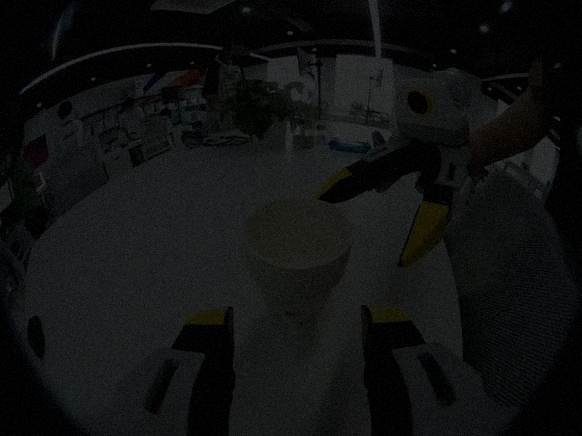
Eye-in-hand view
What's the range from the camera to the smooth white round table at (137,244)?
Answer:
Close to 25.7 cm.
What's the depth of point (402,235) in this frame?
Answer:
Approximately 29.3 cm.
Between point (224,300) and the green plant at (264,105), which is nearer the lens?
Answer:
Point (224,300), it seems.
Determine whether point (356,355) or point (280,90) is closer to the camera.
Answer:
I'd say point (356,355).
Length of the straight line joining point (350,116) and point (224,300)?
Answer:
372.2 cm or so.
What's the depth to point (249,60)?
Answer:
About 463.0 cm from the camera.
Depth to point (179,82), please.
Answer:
Roughly 401.1 cm.
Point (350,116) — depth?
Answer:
Close to 313.7 cm.
